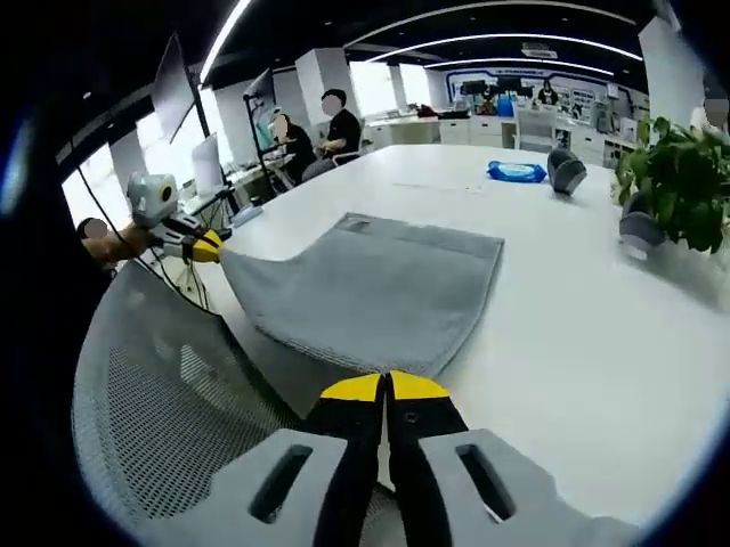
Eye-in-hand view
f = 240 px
farther target (pixel [426, 304], pixel [343, 417]): Pixel [426, 304]
how much farther pixel [455, 70] is than pixel [429, 231]: 465.2 cm
excess range of pixel [204, 128] relative to pixel [454, 282]: 42.6 cm
pixel [315, 383] depth (from camera): 23.9 cm
